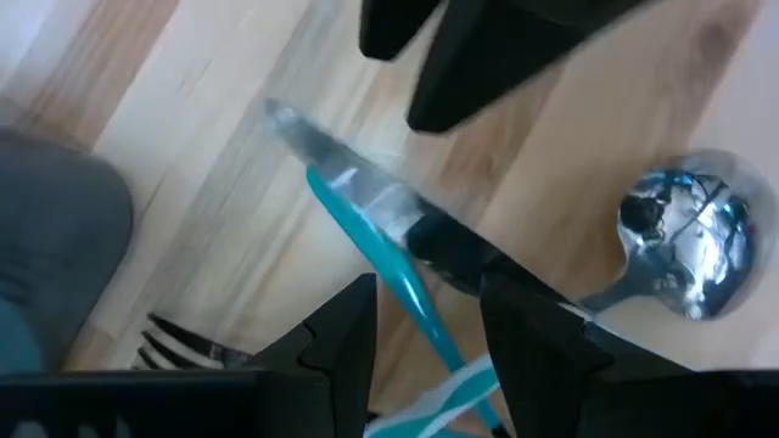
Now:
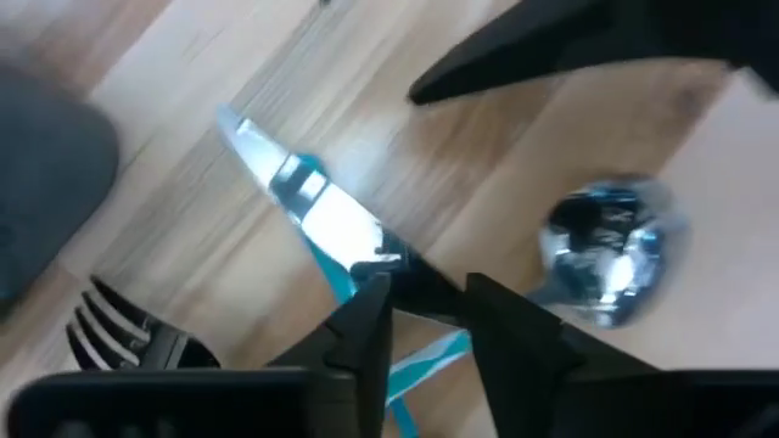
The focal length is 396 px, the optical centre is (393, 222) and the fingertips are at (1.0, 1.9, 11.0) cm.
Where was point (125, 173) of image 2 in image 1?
[143, 220]
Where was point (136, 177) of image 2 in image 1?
[154, 222]
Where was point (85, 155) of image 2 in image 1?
[99, 209]
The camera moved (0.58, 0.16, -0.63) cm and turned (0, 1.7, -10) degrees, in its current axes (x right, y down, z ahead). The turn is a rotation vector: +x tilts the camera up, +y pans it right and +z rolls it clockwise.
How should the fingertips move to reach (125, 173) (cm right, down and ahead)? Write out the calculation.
In image 1: (143, 220)
Lens distortion: small
Without the rotation = (143, 220) rotated by (0, -1.7, 10) degrees = (131, 175)
Parallax in x = 131 - 125 = 6 px, too small to triangulate
Estimated depth ≈ 14.1 cm
Right of the camera ≈ -9.7 cm
Down from the camera ≈ -1.8 cm
From the fingertips = (right, down, depth) - fingertips = (-9.7, -1.8, 14.1) - (1.0, 1.9, 11.0) = (-10.7, -3.7, 3.1) cm
Between the fingers? no
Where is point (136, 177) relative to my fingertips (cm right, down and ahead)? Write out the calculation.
In image 1: (154, 222)
Lens distortion: small
Without the rotation = (154, 222) rotated by (0, -1.7, 10) degrees = (141, 179)
Parallax in x = 141 - 136 = 5 px, too small to triangulate
Estimated depth ≈ 14.1 cm
Right of the camera ≈ -9.3 cm
Down from the camera ≈ -1.7 cm
From the fingertips = (right, down, depth) - fingertips = (-9.3, -1.7, 14.1) - (1.0, 1.9, 11.0) = (-10.3, -3.6, 3.1) cm
Between the fingers? no
